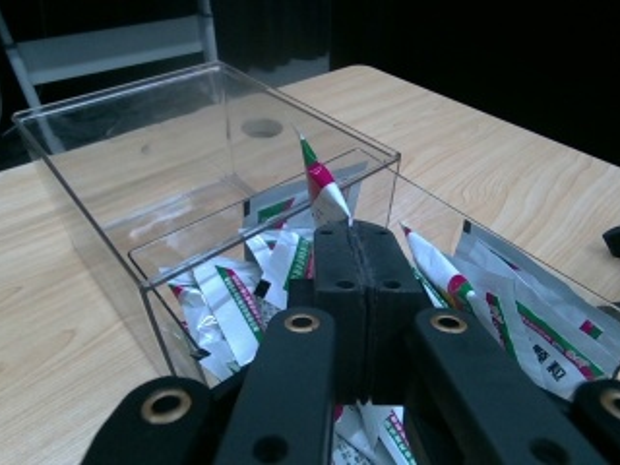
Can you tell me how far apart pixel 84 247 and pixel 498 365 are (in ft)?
0.866

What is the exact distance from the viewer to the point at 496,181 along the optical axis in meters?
0.424

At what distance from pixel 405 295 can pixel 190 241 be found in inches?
5.22

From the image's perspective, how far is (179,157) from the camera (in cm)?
35.8

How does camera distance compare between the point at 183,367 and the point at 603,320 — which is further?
the point at 183,367

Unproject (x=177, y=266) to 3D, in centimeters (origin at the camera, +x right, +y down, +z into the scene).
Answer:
(-5.3, 1.4, 16.7)

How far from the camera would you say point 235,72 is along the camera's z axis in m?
0.327

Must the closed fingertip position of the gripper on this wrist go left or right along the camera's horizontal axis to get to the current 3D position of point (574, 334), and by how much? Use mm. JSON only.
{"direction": "right", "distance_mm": 95}

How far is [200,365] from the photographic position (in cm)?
13.4

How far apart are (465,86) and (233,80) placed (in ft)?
3.000

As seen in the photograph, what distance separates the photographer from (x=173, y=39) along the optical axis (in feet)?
5.574

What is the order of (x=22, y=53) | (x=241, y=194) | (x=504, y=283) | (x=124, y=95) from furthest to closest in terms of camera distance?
(x=22, y=53) → (x=241, y=194) → (x=124, y=95) → (x=504, y=283)

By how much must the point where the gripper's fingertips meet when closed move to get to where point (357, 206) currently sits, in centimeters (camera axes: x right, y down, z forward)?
(1.8, -2.2, 12.6)

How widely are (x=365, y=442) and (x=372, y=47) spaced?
139.1 centimetres

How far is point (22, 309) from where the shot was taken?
28.6 cm

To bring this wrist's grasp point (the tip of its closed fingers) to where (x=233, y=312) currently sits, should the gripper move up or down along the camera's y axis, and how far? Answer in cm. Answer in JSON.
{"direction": "down", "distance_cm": 2.6}

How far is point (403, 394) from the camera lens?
0.081 meters

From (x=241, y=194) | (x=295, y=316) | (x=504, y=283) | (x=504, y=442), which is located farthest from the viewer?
(x=241, y=194)

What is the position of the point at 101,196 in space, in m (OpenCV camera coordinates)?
(-0.165, -0.028, 0.332)

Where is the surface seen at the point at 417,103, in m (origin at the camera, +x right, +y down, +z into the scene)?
(0.142, -0.170, 0.556)

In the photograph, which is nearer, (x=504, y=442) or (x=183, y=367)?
(x=504, y=442)

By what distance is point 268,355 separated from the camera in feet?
0.209

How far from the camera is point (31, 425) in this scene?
227mm

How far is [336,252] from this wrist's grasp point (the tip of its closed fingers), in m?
0.018

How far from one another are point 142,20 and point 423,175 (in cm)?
170.3

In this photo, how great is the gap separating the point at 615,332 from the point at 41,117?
0.326m

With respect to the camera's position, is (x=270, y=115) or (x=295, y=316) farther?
(x=270, y=115)
